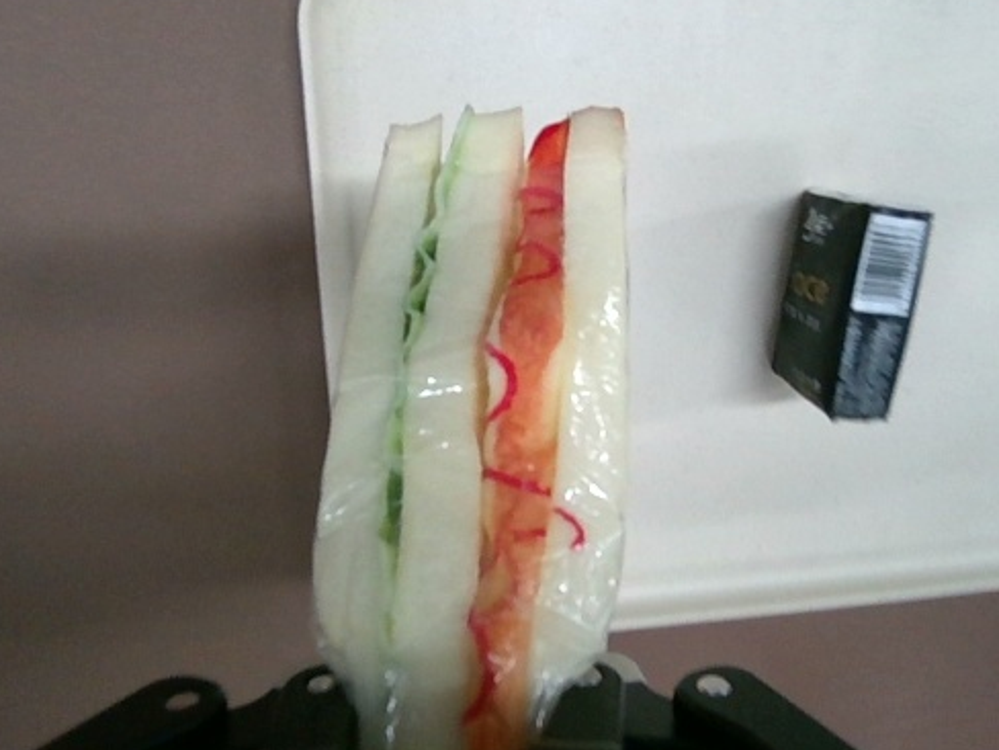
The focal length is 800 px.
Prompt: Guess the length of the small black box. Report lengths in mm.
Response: 71

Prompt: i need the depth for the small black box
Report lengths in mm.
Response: 261

